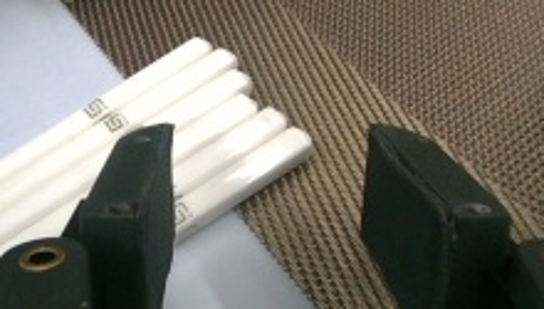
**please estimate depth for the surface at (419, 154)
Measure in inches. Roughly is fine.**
3 inches

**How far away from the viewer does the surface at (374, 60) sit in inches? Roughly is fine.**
6 inches

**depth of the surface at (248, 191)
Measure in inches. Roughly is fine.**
5 inches

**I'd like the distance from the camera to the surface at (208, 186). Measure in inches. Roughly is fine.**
5 inches

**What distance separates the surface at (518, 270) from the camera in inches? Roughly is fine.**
3 inches

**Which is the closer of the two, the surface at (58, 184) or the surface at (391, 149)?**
the surface at (391, 149)

